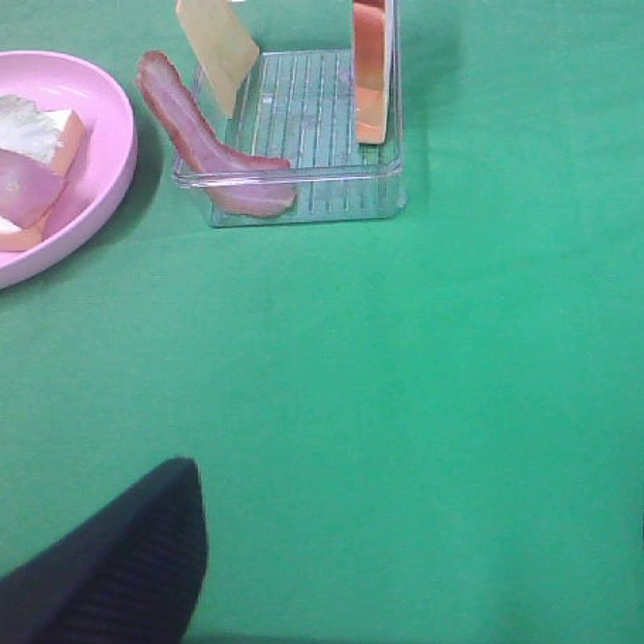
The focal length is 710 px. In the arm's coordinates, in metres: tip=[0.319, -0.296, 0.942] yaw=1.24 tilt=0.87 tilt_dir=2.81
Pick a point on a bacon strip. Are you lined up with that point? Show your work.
Bacon strip: at (6, 183)
Going straight down, the gripper lands at: (399, 623)
Gap right in the picture ≈ -0.231 m
Gap up in the picture ≈ 0.241 m
Picture right, in the arm's axes = (cos(yaw), sin(yaw)) = (cos(1.24), sin(1.24)) = (0.325, 0.946)
Picture up, in the arm's axes = (-sin(yaw), cos(yaw)) = (-0.946, 0.325)
Move = gap right · picture right + gap up · picture up = -0.231 · (0.325, 0.946) + 0.241 · (-0.946, 0.325) = (-0.303, -0.140) m
Target = tip + move = (0.319, -0.296) + (-0.303, -0.140) = (0.016, -0.436) m
Distance to move = √((-0.303)² + (-0.140)²) = 0.334 m
Lined up (within 0.02 m)? 0.334 ≥ 0.02, so no
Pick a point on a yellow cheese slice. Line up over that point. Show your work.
Yellow cheese slice: at (225, 50)
Going straight down, the gripper lands at: (399, 623)
Gap right in the picture ≈ -0.116 m
Gap up in the picture ≈ 0.357 m
Picture right, in the arm's axes = (cos(yaw), sin(yaw)) = (cos(1.24), sin(1.24)) = (0.325, 0.946)
Picture up, in the arm's axes = (-sin(yaw), cos(yaw)) = (-0.946, 0.325)
Move = gap right · picture right + gap up · picture up = -0.116 · (0.325, 0.946) + 0.357 · (-0.946, 0.325) = (-0.375, 0.006) m
Target = tip + move = (0.319, -0.296) + (-0.375, 0.006) = (-0.056, -0.290) m
Distance to move = √((-0.375)² + 0.006²) = 0.375 m
Lined up already (within 0.02 m)? 0.375 ≥ 0.02, so no
